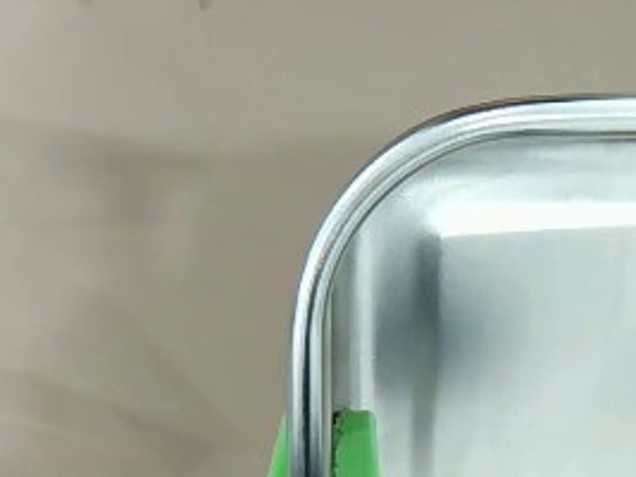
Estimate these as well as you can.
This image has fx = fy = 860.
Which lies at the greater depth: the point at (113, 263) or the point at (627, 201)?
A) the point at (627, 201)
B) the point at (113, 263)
B

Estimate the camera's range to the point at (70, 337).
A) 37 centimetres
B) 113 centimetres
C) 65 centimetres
A

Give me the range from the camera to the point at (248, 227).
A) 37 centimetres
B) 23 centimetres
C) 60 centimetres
A

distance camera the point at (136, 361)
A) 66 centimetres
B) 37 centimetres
B

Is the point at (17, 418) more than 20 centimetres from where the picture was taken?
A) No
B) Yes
B

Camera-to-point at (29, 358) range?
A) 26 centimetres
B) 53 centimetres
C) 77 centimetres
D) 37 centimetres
D

